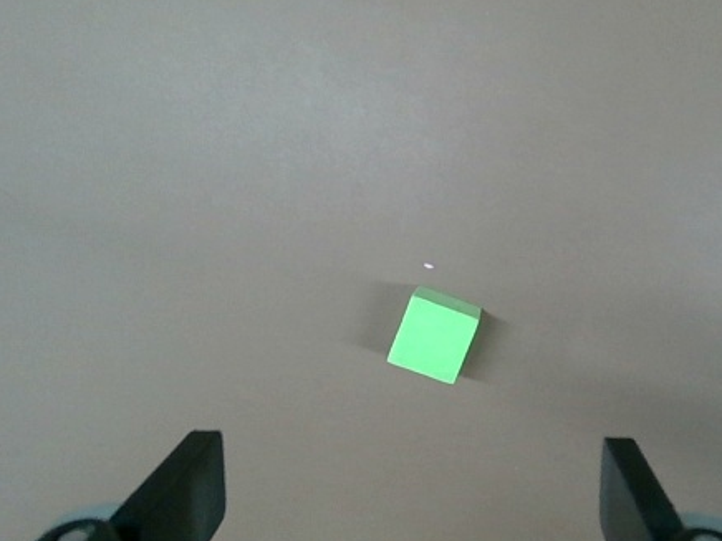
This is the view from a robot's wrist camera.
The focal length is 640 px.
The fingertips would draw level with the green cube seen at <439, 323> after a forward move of 14.4 inches.
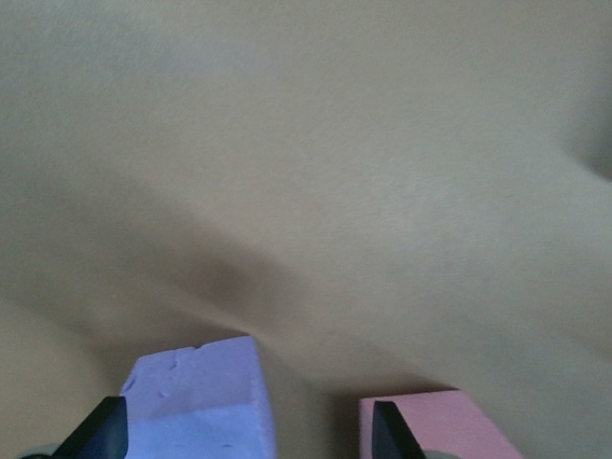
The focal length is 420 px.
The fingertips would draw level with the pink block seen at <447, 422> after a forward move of 1.7 inches.
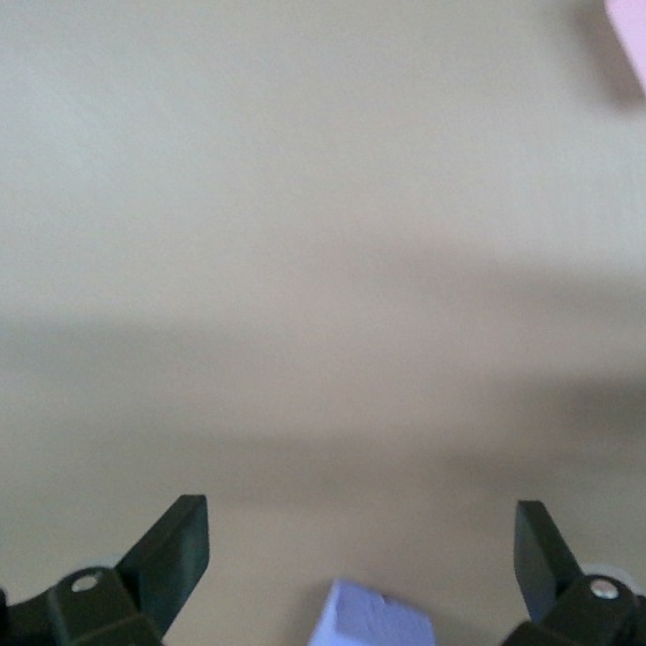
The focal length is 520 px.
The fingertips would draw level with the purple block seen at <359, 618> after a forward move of 4.4 inches.
